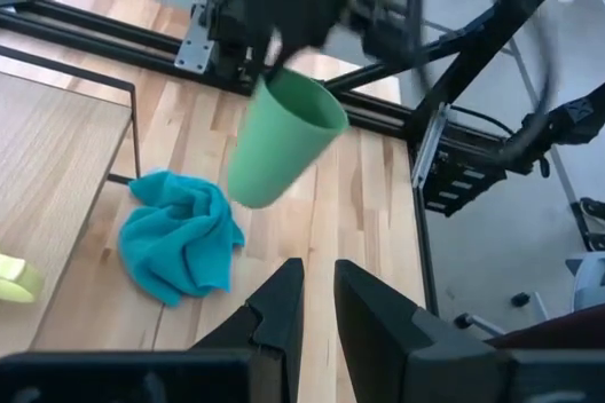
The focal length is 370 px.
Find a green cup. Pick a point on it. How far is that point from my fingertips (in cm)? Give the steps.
Where the fingertips would meet: at (320, 274), depth ~ 11.0 cm
Green cup: at (279, 137), depth ~ 30.6 cm
Forward = object depth - fingertip depth = 30.6 - 11.0 = 19.6 cm
Right of the fingertips ~ -1.6 cm
Down from the fingertips ~ -7.8 cm
Distance = sqrt(forward**2 + right**2 + down**2) = sqrt(19.6**2 + (-1.6)**2 + (-7.8)**2) = 21.2 cm
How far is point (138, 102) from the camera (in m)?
0.58
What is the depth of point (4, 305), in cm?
27.0
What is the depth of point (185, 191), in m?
0.47
